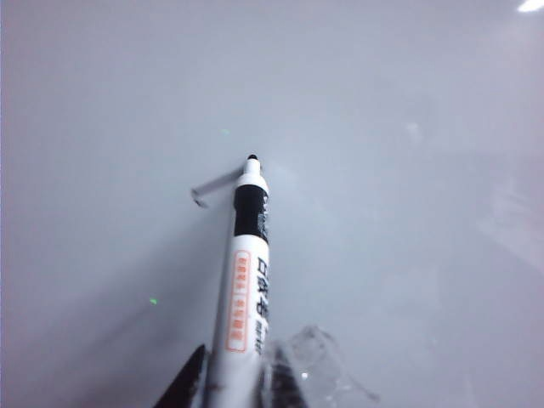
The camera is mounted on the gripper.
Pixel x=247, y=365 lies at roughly 3.4 inches from the camera.
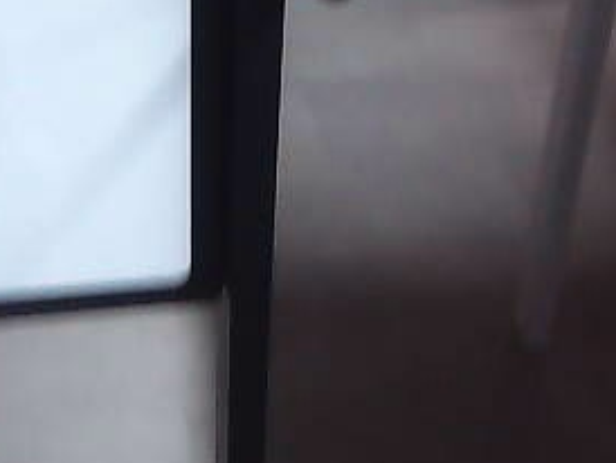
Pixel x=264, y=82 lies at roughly 17.3 inches from the camera.
